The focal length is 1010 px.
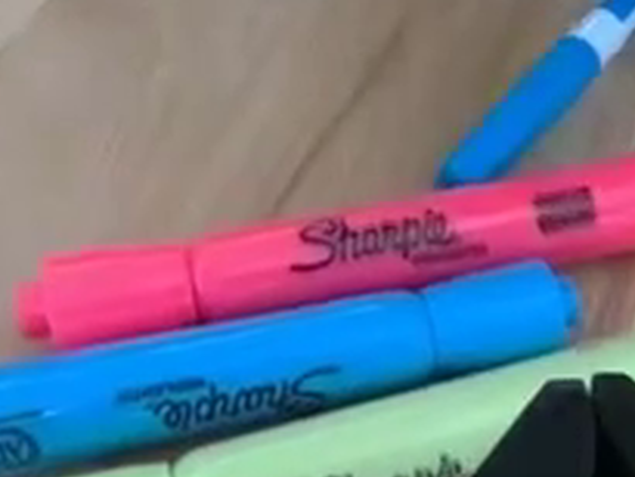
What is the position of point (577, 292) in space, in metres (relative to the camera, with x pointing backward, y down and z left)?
(-0.189, 0.011, -0.051)

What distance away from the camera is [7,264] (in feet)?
0.63

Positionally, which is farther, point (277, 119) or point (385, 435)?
point (277, 119)

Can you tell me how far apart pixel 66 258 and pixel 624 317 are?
0.334 ft

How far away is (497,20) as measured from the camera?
8.78 inches

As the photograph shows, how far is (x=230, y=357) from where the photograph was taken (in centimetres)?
16.6

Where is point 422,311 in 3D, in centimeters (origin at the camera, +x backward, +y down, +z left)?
(-17.1, 1.2, -1.8)

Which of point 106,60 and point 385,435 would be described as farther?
point 106,60

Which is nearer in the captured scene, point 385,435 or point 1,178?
point 385,435

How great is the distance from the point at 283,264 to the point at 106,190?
4.2 cm

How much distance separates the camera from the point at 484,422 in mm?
161

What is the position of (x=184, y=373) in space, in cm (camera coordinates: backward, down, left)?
(-16.4, 2.1, 2.0)

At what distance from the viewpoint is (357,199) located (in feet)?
0.65

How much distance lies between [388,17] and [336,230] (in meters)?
0.07

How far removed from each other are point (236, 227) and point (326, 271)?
25 mm

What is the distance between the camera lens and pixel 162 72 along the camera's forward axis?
8.42 inches

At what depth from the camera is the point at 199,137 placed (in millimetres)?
206

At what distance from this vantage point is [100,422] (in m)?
0.16

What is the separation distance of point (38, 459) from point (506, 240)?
8.6cm

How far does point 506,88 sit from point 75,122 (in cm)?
8.8

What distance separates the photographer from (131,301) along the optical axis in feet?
0.58
